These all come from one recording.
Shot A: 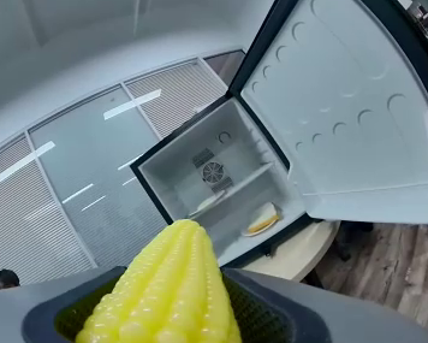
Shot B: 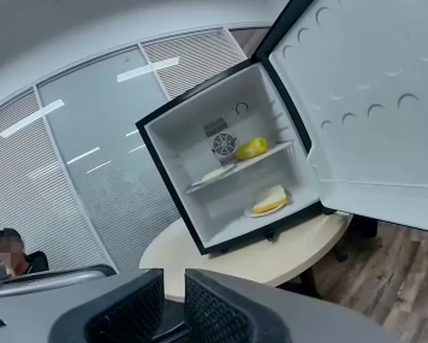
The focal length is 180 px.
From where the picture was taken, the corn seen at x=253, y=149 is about 575 mm away.
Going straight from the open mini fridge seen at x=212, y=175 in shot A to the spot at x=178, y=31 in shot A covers 2616 mm.
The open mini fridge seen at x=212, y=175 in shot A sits 739 mm from the camera.
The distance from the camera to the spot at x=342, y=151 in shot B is 360 mm.
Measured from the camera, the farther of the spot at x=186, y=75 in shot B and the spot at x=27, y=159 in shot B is the spot at x=186, y=75 in shot B.
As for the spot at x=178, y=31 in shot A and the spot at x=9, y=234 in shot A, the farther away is the spot at x=178, y=31 in shot A.
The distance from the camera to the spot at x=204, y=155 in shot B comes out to 706 mm.
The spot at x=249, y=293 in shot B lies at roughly 77 mm from the camera.
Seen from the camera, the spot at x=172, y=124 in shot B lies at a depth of 586 mm.
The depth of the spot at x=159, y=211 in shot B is 1435 mm.
